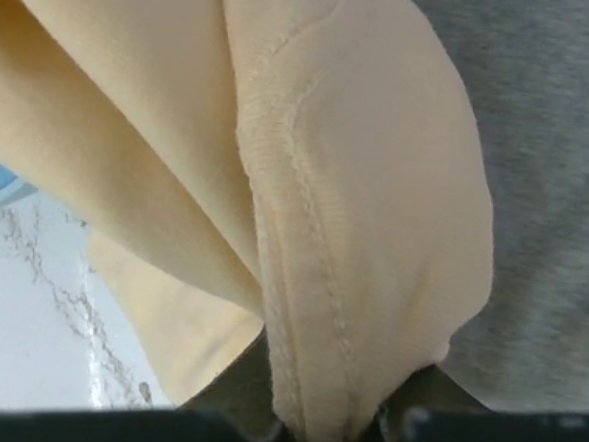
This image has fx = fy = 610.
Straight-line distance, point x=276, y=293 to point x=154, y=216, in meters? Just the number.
0.052

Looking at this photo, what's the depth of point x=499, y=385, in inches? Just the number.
8.4

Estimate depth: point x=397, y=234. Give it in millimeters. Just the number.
89

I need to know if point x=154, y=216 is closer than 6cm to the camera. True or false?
False.

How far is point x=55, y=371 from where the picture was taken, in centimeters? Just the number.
40.6

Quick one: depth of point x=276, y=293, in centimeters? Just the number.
8.2

